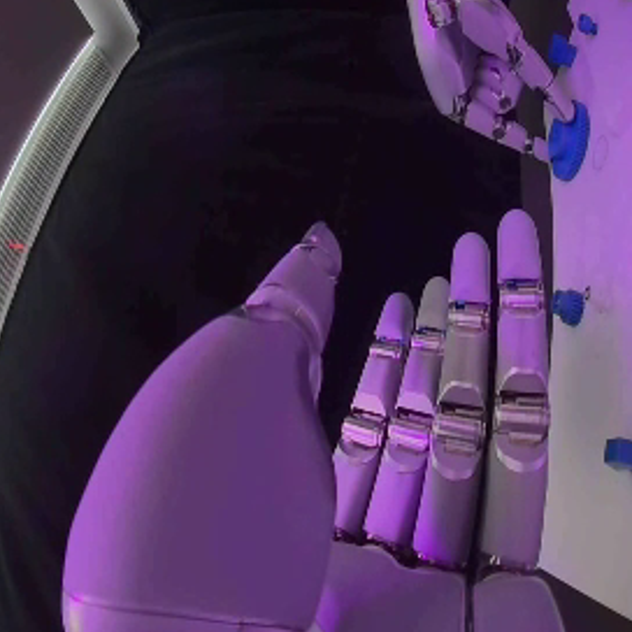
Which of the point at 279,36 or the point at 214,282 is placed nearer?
the point at 214,282

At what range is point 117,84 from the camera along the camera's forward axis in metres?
1.107

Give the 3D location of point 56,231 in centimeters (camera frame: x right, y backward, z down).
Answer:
(-91.9, -89.5, -27.1)

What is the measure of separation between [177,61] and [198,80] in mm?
206

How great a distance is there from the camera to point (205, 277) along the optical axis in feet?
2.285

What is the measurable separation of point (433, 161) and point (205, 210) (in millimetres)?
547

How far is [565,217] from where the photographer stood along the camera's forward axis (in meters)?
0.237

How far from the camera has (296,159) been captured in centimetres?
73.8

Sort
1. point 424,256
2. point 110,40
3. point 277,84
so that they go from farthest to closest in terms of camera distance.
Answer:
1. point 110,40
2. point 277,84
3. point 424,256

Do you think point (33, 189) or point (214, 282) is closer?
point (214, 282)

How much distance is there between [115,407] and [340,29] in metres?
1.060

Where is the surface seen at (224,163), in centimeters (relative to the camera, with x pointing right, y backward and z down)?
(-23.6, -78.4, -32.5)

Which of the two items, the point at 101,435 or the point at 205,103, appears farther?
the point at 205,103

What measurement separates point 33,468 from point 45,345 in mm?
306

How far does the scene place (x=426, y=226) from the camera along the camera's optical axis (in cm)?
62.6

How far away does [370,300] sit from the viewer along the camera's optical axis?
606mm

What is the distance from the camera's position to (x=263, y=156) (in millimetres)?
761

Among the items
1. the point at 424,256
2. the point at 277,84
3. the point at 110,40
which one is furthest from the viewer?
the point at 110,40

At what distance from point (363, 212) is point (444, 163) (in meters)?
0.212

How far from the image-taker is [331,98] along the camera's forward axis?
77.0cm

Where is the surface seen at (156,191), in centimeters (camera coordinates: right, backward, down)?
(-44.7, -81.6, -29.4)

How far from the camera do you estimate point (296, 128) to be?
0.765 meters

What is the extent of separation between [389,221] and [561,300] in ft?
1.556
